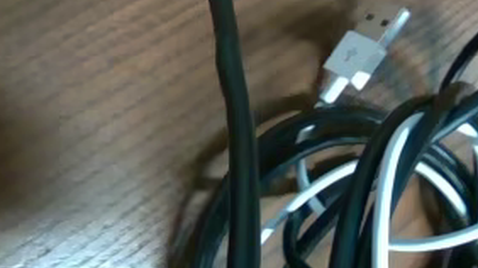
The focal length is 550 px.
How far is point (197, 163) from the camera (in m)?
0.151
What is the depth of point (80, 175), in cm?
13.5
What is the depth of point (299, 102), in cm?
16.5
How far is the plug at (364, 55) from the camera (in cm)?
17.1
